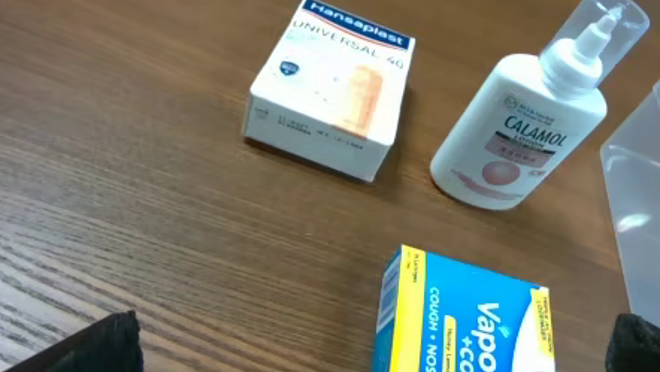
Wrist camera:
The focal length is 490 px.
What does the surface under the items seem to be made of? It seems to be made of wood, or something with a wood-grain finish.
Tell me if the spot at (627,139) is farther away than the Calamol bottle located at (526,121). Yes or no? Yes.
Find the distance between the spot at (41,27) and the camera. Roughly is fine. The photo places the spot at (41,27) at a depth of 295 millimetres.
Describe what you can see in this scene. A white Hansaplast box, a Calamol lotion bottle and a blue and yellow box sit on a brown surface. Part of a translucent item shows at the right edge, and two dark gripper tips appear in the lower corners.
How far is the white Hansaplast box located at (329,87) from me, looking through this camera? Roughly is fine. The white Hansaplast box located at (329,87) lies at roughly 267 millimetres from the camera.
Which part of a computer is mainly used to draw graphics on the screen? The graphics card, or GPU
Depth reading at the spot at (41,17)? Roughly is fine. The range from the camera to the spot at (41,17) is 300 millimetres.
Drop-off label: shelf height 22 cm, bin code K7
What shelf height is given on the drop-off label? The shelf height given is 22 cm.
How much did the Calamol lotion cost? I can't tell what the lotion cost from this photo.
